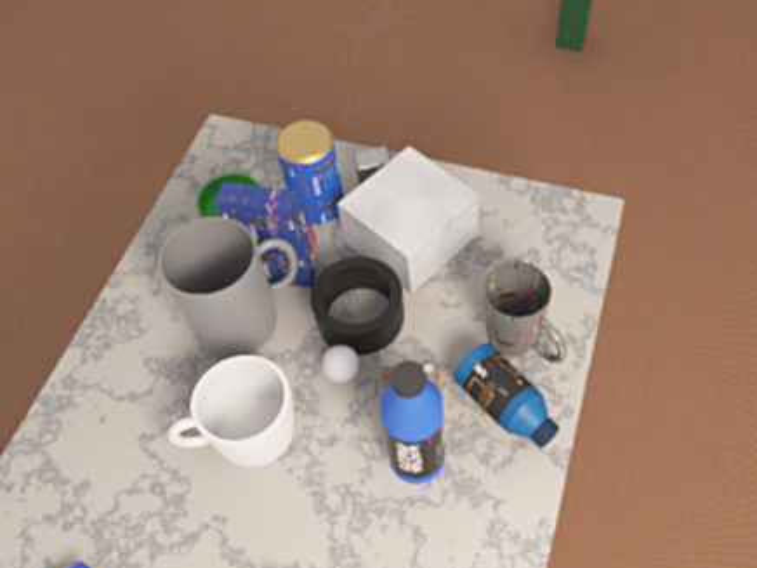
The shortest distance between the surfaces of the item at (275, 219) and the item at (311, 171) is 6.3 centimetres.
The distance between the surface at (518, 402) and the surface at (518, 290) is 14.2 centimetres.
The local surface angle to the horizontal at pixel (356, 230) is 89°.
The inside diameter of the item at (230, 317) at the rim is 9.5 centimetres.
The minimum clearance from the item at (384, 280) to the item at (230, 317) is 2.5 centimetres.
